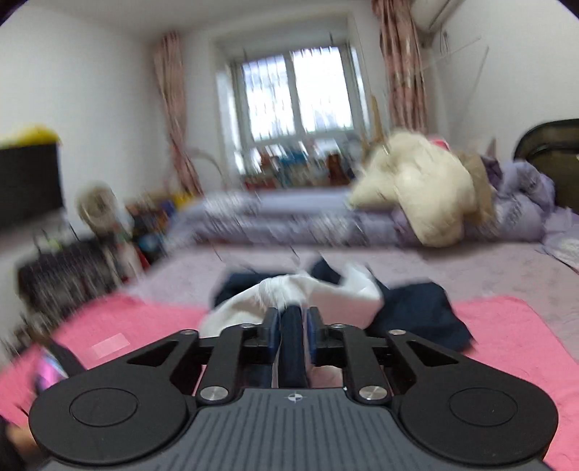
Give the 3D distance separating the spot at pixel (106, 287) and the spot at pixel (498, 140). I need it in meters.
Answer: 2.8 metres
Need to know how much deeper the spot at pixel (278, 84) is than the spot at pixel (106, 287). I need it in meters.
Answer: 1.5 metres
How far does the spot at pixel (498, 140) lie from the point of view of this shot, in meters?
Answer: 1.3 metres
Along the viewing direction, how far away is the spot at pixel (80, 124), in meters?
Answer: 1.5 metres
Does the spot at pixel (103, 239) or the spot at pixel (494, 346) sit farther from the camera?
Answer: The spot at pixel (103, 239)
